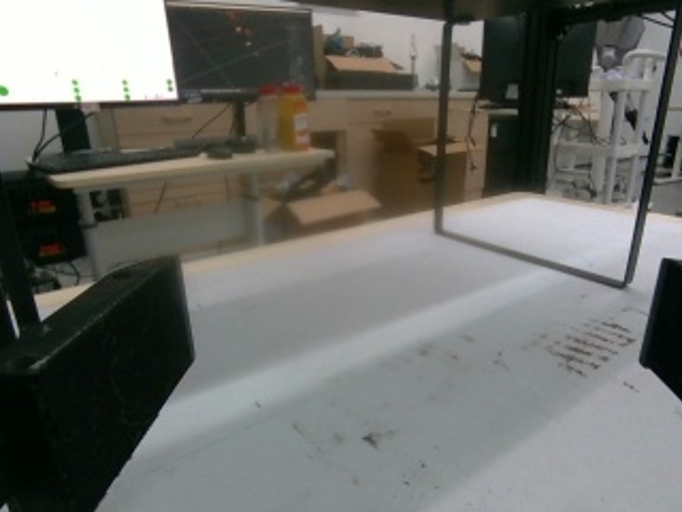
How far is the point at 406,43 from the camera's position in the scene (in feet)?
8.114

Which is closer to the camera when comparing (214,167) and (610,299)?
(610,299)

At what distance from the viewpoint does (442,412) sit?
21.5 cm

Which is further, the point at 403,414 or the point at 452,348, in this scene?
the point at 452,348

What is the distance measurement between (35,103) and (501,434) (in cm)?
75.2

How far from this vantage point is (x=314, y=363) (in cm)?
26.2

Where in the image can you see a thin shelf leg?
(648, 161)

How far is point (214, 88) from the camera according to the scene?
91.5cm

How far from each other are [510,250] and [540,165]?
364 millimetres

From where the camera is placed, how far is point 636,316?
0.294m

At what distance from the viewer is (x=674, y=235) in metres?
0.459

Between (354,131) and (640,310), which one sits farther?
(354,131)

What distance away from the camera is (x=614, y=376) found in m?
0.233

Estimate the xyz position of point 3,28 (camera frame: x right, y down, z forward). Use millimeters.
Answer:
(-448, -302, 640)

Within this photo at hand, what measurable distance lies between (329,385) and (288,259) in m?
0.205

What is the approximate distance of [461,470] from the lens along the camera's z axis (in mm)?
181

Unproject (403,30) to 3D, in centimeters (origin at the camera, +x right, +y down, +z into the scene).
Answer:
(34.0, -120.9, 246.4)

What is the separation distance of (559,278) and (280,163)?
2.283 ft
